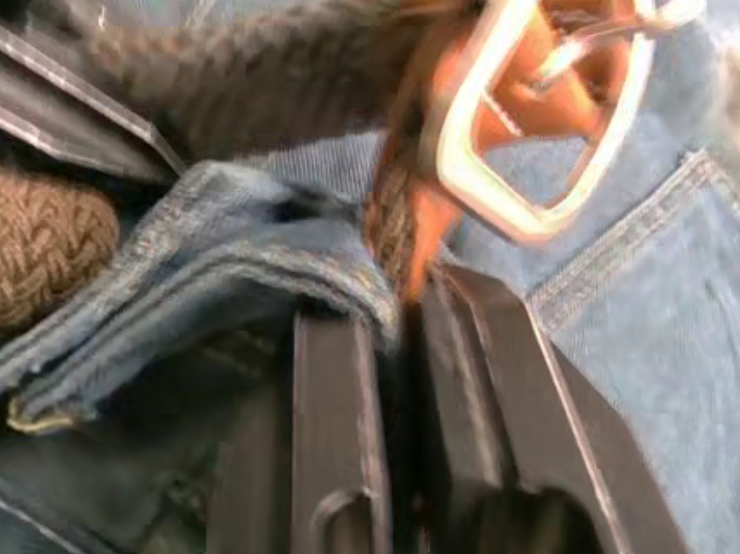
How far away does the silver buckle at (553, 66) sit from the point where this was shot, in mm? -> ~92mm.
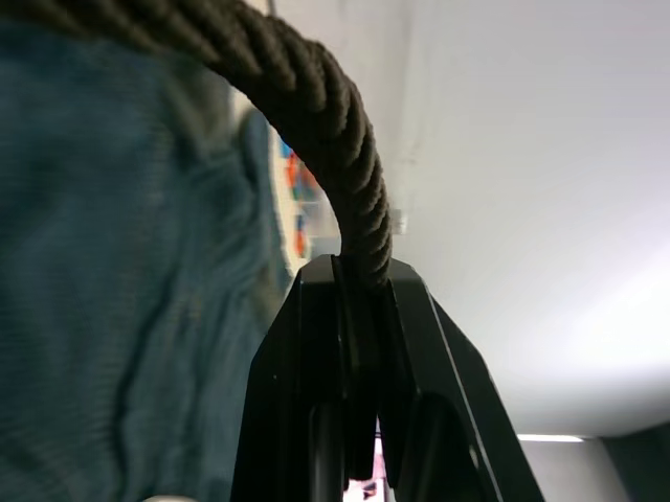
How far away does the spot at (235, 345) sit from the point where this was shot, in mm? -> ~363mm.
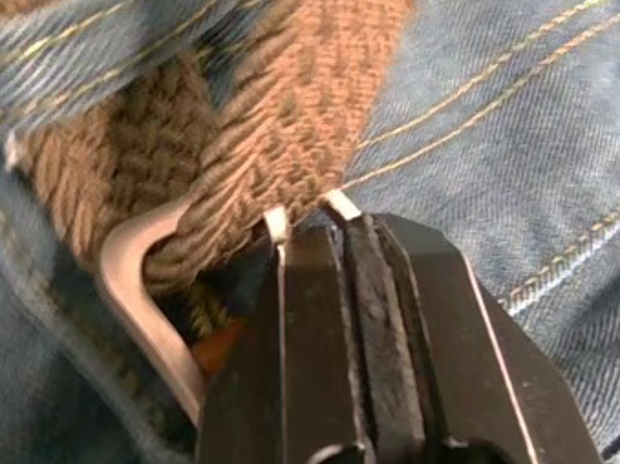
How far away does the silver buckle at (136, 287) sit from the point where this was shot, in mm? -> ~89mm.
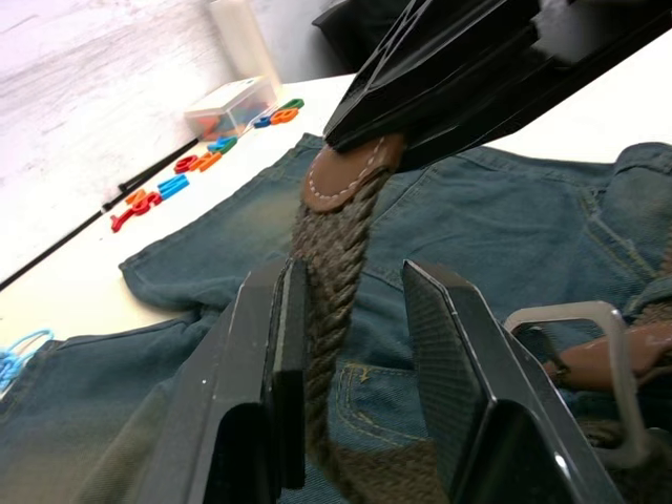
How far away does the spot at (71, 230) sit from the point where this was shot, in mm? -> ~598mm.
